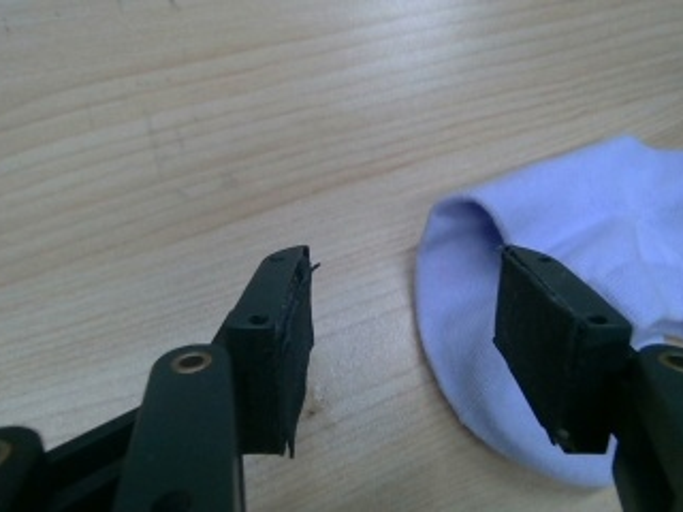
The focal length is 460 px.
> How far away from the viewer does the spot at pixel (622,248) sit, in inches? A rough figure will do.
About 5 inches
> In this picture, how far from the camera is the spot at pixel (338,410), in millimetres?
About 129 millimetres
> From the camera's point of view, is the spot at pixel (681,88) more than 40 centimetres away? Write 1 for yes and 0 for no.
0
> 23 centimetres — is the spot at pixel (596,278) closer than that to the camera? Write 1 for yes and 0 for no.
1
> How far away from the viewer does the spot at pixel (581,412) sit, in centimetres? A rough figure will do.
About 7 centimetres
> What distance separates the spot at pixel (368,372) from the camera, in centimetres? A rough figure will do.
About 13 centimetres
